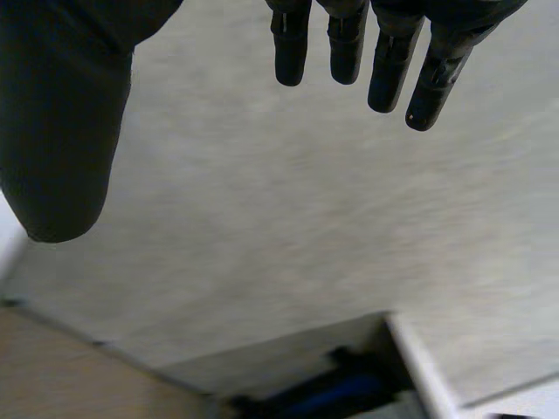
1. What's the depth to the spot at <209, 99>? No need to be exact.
24 inches
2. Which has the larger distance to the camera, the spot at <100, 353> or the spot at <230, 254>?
the spot at <100, 353>
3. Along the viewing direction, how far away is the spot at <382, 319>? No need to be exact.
45 inches
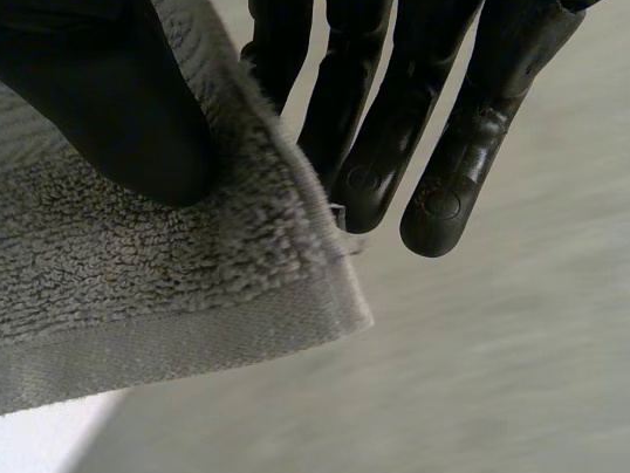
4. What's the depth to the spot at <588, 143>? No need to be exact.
23 inches
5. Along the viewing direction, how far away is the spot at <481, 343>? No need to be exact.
25 inches
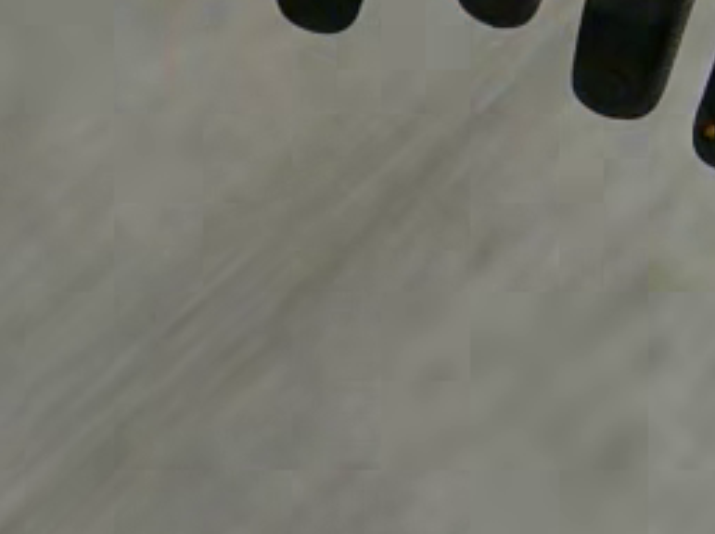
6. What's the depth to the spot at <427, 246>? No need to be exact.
24 inches
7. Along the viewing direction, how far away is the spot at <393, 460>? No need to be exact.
23 inches
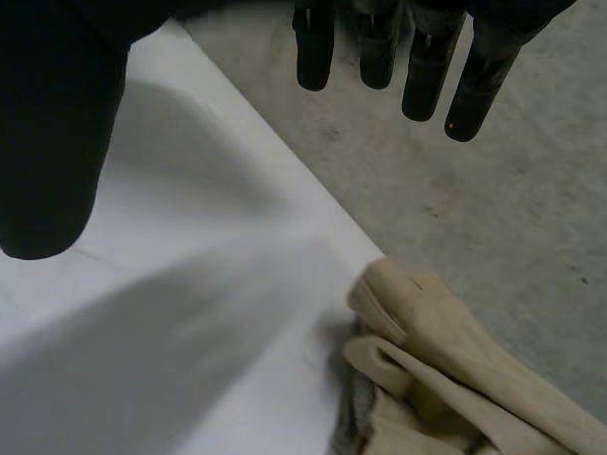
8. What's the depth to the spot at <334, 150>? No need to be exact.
27 inches
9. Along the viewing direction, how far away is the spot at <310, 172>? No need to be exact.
27 inches
